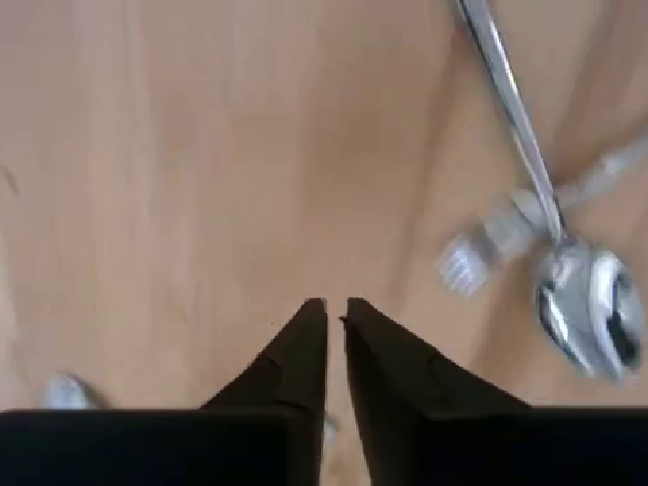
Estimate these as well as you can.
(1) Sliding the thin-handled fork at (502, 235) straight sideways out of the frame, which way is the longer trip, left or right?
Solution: left
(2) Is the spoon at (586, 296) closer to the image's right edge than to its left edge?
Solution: yes
